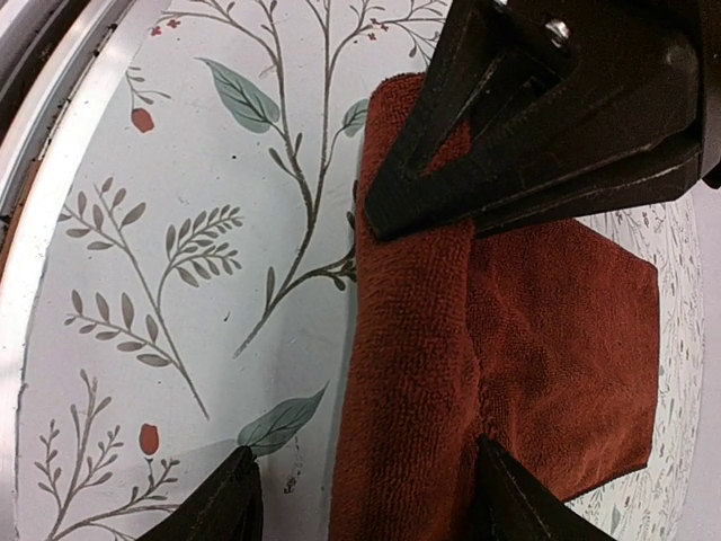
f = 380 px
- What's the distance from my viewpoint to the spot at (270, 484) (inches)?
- Roughly 3.8 in.
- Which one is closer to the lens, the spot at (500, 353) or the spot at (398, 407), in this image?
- The spot at (398, 407).
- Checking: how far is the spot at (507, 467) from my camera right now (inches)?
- Roughly 2.9 in.
